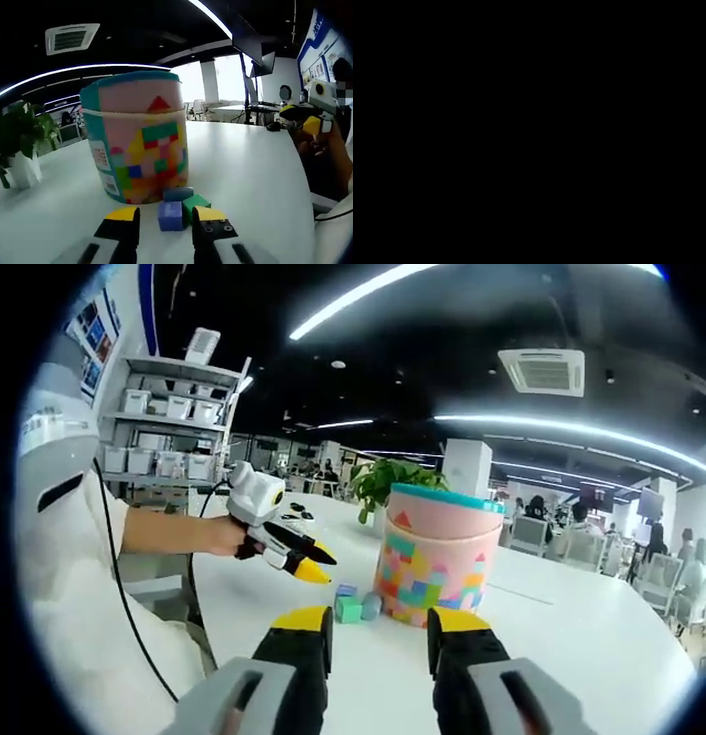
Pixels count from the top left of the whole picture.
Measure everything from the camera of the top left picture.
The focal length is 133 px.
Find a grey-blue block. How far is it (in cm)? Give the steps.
Location: (177, 194)
Edges: (163, 195), (193, 192)
Size in the image = sqrt((193 - 163)^2 + (195 - 192)^2) = 30 px
True size ≈ 4.4 cm
Distance = focal length * true size / size in the image = 133 * 4.4 / 30 = 19.5 cm
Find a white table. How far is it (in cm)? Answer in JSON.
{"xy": [254, 167], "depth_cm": 25.5}
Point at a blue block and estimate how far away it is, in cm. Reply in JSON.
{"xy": [170, 216], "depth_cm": 14.3}
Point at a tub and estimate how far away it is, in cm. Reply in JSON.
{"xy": [134, 136], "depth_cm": 17.0}
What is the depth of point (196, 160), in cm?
34.4
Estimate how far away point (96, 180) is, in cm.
30.3
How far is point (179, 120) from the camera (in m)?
0.196
